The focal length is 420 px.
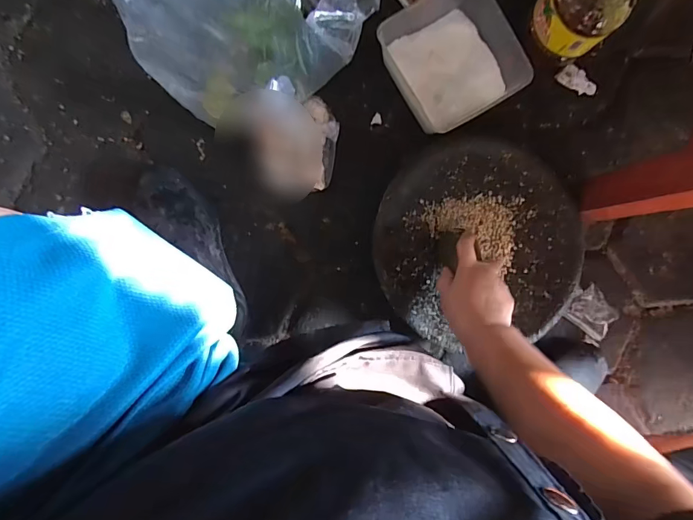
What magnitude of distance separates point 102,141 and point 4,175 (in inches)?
5.17

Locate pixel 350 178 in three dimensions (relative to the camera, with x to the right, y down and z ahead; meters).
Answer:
(0.007, -0.120, 0.625)

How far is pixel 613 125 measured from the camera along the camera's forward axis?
0.65 m

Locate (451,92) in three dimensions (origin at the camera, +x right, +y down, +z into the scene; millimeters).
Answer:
(158, -250, 626)

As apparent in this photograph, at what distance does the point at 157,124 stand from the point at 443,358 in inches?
21.04

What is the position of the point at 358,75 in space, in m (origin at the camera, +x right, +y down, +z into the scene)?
(0.018, -0.265, 0.611)

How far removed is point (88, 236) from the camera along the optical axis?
0.30 metres

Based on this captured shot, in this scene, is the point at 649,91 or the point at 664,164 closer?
the point at 664,164

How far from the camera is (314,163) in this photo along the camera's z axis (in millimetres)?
602

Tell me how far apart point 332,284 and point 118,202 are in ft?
1.03

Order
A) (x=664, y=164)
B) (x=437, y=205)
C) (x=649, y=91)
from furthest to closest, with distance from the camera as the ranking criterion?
(x=649, y=91)
(x=437, y=205)
(x=664, y=164)

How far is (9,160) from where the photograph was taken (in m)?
0.60

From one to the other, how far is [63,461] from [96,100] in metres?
0.52

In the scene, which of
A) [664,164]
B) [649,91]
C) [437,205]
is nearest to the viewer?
[664,164]

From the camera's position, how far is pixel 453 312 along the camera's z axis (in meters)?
0.48

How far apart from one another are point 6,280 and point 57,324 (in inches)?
1.33

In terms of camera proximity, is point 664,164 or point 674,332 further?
point 674,332

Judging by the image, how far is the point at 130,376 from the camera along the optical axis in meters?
0.27

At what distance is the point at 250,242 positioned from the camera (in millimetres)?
623

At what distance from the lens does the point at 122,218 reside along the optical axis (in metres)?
0.34

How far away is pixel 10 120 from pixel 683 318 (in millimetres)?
1040

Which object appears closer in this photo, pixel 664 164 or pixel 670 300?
pixel 664 164

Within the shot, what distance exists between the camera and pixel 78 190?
60.7cm
